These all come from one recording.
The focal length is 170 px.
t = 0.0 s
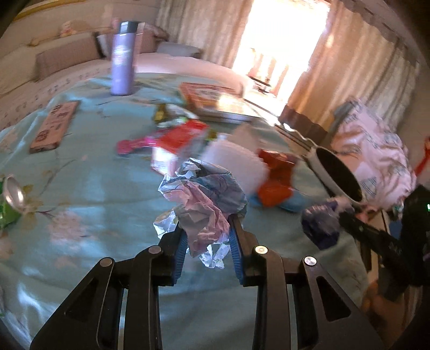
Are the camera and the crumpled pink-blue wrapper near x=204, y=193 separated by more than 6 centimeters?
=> yes
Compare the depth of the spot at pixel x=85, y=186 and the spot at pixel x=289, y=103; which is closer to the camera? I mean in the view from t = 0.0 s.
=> the spot at pixel x=85, y=186
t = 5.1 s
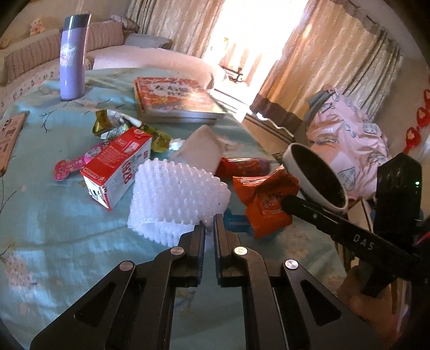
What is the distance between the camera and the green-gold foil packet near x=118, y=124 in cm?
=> about 19.0 centimeters
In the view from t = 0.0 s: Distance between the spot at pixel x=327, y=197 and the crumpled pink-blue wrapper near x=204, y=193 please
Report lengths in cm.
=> about 28.9 centimeters
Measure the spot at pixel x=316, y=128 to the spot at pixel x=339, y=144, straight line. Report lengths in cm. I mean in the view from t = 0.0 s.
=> about 66.3 centimeters
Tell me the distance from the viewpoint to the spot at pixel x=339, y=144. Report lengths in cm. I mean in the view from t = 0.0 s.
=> about 108.8 centimeters
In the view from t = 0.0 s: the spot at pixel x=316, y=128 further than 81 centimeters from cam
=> yes
